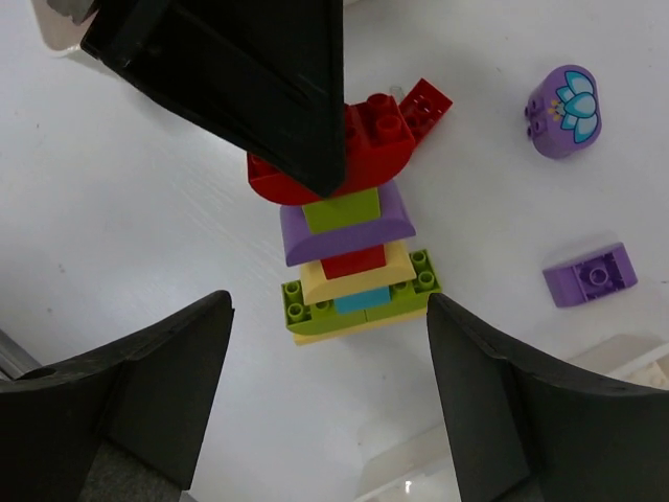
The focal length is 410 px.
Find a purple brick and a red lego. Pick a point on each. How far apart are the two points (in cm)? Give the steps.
Purple brick: pixel (602, 272), depth: about 30.9 cm
Red lego: pixel (425, 105), depth: about 31.9 cm
Difference across the image: about 18.6 cm
Depth difference = 31.9 - 30.9 = 1.0 cm
Distance = sqrt(difference across the image^2 + depth difference^2) = sqrt(18.6^2 + 1.0^2) = 18.6 cm
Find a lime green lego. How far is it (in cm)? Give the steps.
Pixel: (356, 208)
Edges: (306, 220), (378, 202)
Span in the image = sqrt((378 - 306)^2 + (220 - 202)^2) = 74 px
True span: about 3.2 cm
Depth = focal length * true span / span in the image = 410 * 3.2 / 74 = 17.7 cm
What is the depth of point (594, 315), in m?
0.327
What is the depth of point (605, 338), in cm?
32.6
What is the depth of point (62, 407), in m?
0.061
